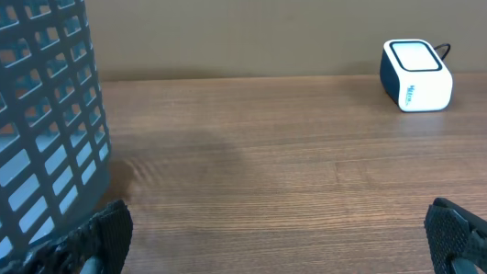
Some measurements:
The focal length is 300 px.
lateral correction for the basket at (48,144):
left
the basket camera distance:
22.9 cm
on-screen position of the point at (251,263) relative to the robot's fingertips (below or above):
below
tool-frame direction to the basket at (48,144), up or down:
down
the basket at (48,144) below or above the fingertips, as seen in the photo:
above
